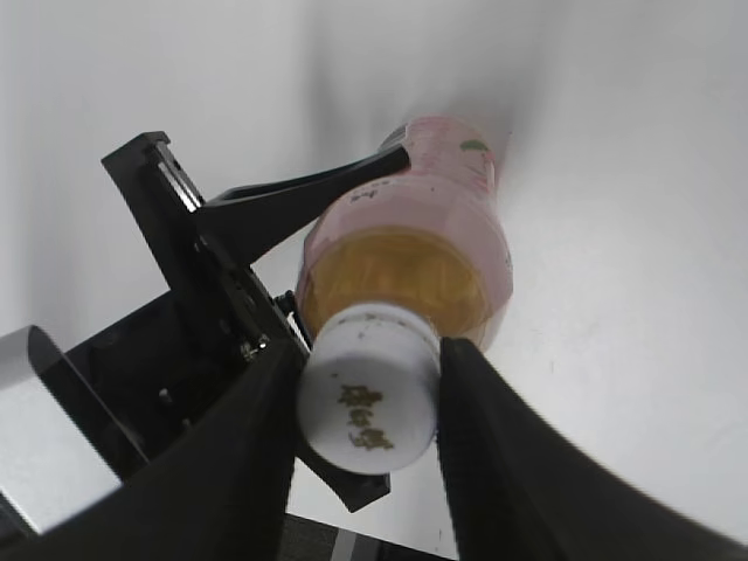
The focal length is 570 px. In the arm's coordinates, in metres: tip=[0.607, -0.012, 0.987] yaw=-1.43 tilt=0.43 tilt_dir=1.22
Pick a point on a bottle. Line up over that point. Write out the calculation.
Bottle: pixel (409, 250)
Spot straight below the gripper: (371, 379)
Gap right in the image: about -0.001 m
Gap up in the image: about 0.022 m
Image right, in the arm's axes = (cos(yaw), sin(yaw)) = (cos(-1.43), sin(-1.43)) = (0.140, -0.990)
Image up, in the arm's axes = (-sin(yaw), cos(yaw)) = (0.990, 0.140)
Move = gap right * image right + gap up * image up = -0.001 * (0.140, -0.990) + 0.022 * (0.990, 0.140) = (0.022, 0.004) m
New position = tip + move = (0.607, -0.012) + (0.022, 0.004) = (0.629, -0.008) m
Distance to move = sqrt(0.022^2 + 0.004^2) = 0.022 m
Lined up before the move (within 0.02 m)? 0.022 >= 0.02, so no
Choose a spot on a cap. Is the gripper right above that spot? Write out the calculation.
Cap: pixel (368, 403)
Spot straight below the gripper: (371, 379)
Gap right in the image: about 0.003 m
Gap up in the image: about 0.000 m
Image right, in the arm's axes = (cos(yaw), sin(yaw)) = (cos(-1.43), sin(-1.43)) = (0.140, -0.990)
Image up, in the arm's axes = (-sin(yaw), cos(yaw)) = (0.990, 0.140)
Move = gap right * image right + gap up * image up = 0.003 * (0.140, -0.990) + 0.000 * (0.990, 0.140) = (0.000, -0.003) m
New position = tip + move = (0.607, -0.012) + (0.000, -0.003) = (0.607, -0.015) m
Distance to move = sqrt(0.000^2 + (-0.003)^2) = 0.003 m
Lined up (within 0.02 m)? 0.003 < 0.02, so yes
